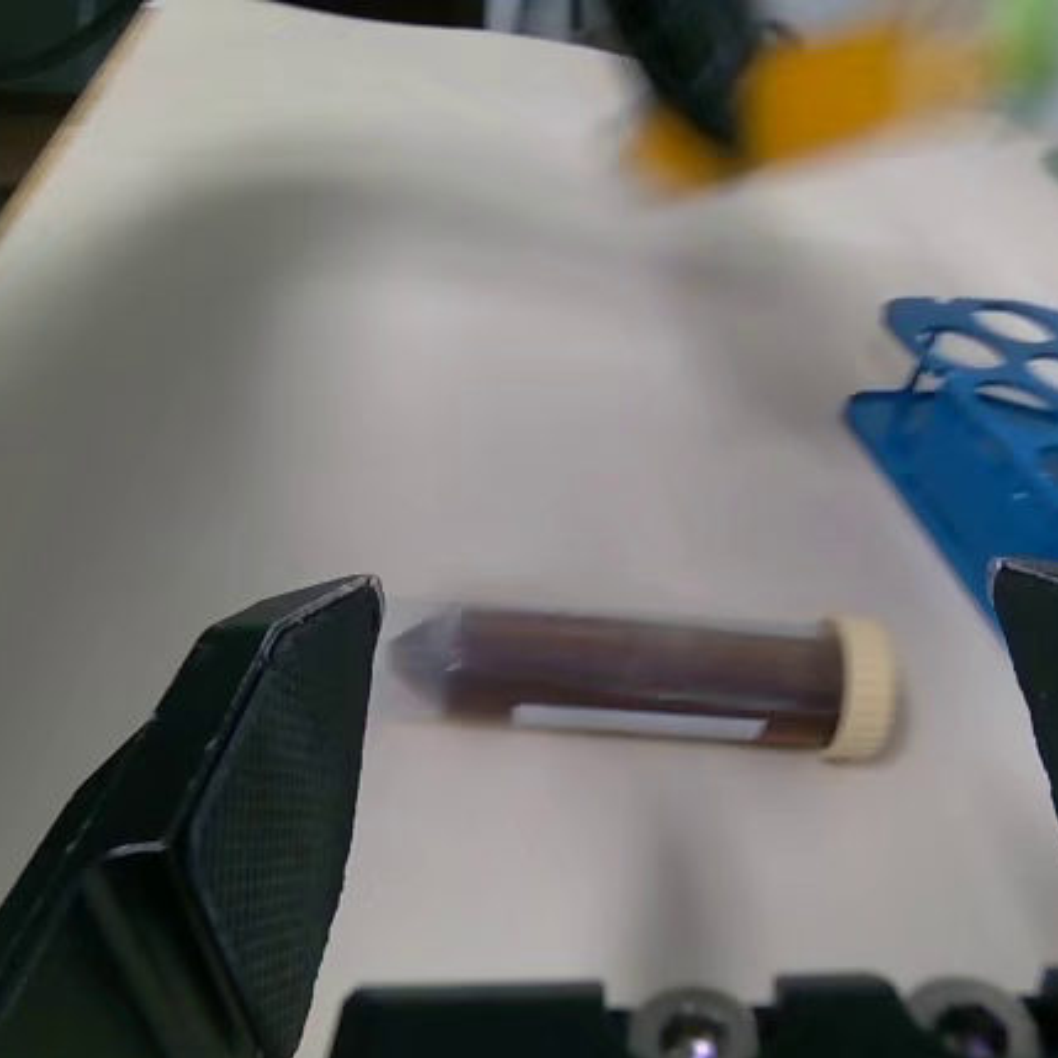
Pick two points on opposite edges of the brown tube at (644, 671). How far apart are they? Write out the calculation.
Physical size: about 2.6 cm
Edge pixels: (642, 736), (646, 618)
Size in pixels = sqrt((646 - 642)^2 + (736 - 618)^2) = 118 px
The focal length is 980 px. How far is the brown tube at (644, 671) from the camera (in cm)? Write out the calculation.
Distance = focal length * physical size / size in pixels = 980 * 2.6 / 118 = 21.6 cm
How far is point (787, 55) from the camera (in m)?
0.234
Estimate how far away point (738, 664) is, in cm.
21.0
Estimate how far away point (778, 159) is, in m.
0.250
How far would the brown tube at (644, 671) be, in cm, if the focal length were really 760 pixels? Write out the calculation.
Distance = focal length * physical size / size in pixels = 760 * 2.6 / 118 = 16.7 cm
